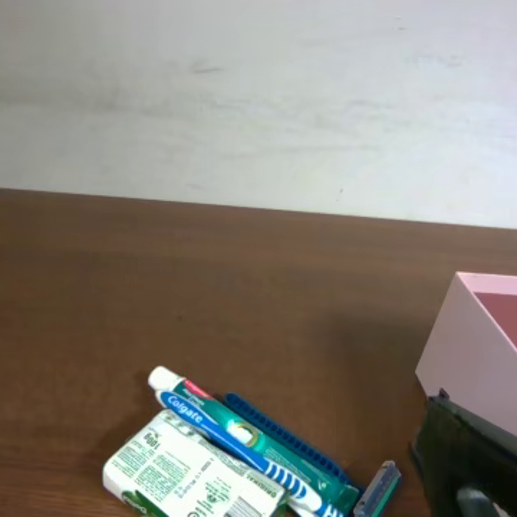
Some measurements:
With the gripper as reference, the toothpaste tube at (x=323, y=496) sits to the right.
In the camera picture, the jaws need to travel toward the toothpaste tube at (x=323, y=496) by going down.
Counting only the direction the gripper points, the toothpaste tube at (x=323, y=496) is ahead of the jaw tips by 10.1 cm.
